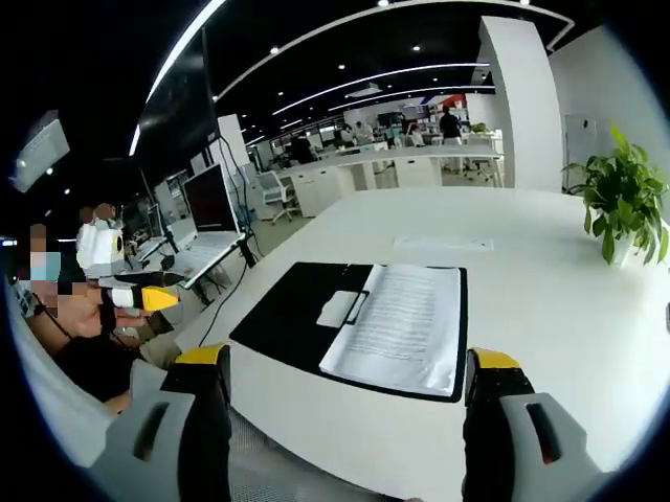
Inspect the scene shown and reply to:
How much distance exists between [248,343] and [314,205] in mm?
2782

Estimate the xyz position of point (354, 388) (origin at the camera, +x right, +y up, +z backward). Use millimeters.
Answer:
(16, -202, -294)

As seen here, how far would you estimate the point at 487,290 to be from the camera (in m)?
0.39

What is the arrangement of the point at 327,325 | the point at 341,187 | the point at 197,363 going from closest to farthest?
1. the point at 197,363
2. the point at 327,325
3. the point at 341,187

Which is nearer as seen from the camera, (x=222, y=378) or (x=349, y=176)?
(x=222, y=378)

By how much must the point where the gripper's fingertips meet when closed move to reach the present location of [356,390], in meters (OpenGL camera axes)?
(0.015, -0.142, -0.164)

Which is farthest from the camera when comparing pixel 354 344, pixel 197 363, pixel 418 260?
pixel 418 260

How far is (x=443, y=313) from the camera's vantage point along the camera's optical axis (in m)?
0.37

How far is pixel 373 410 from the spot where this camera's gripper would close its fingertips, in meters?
0.21

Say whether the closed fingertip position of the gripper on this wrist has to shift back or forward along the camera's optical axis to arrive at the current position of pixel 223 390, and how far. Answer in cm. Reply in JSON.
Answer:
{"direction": "back", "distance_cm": 5.8}

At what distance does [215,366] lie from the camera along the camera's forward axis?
0.07 metres

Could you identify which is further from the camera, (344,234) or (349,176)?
(349,176)

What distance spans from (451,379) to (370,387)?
0.12m

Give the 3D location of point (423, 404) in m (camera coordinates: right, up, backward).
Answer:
(0.110, -0.206, -0.242)

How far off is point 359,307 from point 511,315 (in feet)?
1.00

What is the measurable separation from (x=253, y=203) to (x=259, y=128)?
8.411ft

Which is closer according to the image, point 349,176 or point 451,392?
point 451,392

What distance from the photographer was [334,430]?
238 millimetres

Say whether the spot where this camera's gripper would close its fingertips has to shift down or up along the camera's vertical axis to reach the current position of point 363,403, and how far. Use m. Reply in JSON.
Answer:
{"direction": "down", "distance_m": 0.152}

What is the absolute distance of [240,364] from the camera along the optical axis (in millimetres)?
373

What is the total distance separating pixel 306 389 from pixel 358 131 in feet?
19.28

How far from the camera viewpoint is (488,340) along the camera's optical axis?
0.29 m

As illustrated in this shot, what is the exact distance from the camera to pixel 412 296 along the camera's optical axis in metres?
0.42

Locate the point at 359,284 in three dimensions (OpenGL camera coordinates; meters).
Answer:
(0.036, -0.068, -0.515)

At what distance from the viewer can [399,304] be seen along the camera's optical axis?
41.1 centimetres

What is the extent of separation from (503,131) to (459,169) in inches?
78.79

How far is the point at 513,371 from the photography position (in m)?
0.06
